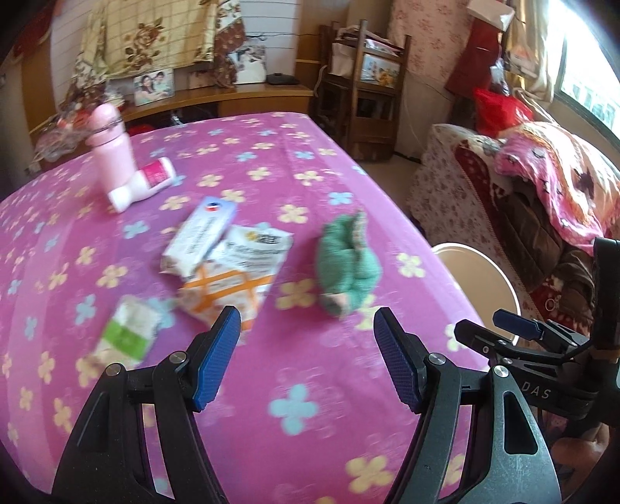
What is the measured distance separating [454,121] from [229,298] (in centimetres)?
177.1

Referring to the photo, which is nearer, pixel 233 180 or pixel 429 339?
pixel 429 339

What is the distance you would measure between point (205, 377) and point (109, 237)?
1.039 feet

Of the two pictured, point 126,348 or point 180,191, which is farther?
point 180,191

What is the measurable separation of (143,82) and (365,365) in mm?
1664

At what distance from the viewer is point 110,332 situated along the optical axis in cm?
15.7

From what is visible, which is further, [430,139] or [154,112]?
[154,112]

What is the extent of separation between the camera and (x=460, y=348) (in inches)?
8.14

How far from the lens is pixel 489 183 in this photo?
1.891ft

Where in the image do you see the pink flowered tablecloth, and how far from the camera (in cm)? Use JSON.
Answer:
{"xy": [295, 423], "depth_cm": 15.5}

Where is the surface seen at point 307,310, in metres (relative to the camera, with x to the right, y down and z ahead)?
(0.001, 0.055, 0.226)

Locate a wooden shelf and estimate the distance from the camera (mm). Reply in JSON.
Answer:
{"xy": [372, 97], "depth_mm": 1199}

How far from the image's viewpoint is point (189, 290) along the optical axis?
200 millimetres

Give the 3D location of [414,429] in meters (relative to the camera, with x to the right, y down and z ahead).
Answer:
(0.094, 0.155, 0.151)

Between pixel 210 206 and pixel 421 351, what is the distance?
284mm

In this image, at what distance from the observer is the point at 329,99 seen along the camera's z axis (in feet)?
4.570

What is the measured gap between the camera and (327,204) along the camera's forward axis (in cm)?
34.2

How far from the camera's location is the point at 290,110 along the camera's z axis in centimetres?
125.9

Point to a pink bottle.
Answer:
(111,149)

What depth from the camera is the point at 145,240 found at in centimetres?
26.1
